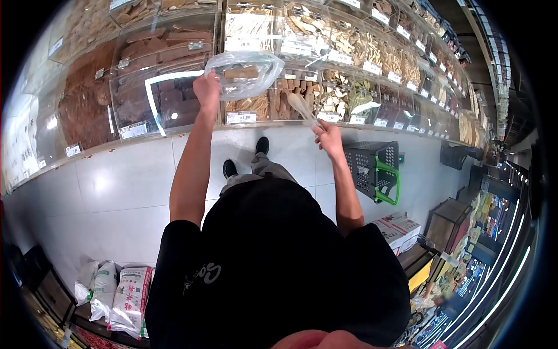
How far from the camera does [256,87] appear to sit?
0.49 metres

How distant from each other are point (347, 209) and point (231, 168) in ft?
3.42

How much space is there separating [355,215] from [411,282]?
214.9 centimetres

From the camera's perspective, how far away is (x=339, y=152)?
1.445 ft

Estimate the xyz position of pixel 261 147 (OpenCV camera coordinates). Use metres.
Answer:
(-0.066, -0.287, 1.390)

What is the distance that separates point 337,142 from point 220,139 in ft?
3.37

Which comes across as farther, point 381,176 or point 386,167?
point 381,176

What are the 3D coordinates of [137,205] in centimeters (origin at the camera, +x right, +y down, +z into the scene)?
(-110.4, 17.5, 118.6)

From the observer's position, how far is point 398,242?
5.099 ft

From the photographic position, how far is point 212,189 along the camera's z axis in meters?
1.40

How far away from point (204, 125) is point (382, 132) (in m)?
1.86

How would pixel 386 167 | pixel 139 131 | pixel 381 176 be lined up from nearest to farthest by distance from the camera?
pixel 139 131 → pixel 386 167 → pixel 381 176

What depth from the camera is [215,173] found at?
4.494 ft

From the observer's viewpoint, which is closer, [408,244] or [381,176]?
[381,176]

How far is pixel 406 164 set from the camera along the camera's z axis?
1.94 meters

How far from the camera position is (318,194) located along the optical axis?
1668 millimetres

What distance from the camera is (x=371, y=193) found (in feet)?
3.73

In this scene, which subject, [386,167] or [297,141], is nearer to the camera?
[386,167]

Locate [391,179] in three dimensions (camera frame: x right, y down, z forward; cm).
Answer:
(107.9, -4.2, 132.5)

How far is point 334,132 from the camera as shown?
0.46 m

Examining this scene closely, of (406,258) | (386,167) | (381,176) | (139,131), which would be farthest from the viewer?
(406,258)

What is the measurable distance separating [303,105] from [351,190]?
0.30 meters

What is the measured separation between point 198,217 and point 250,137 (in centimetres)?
109.4
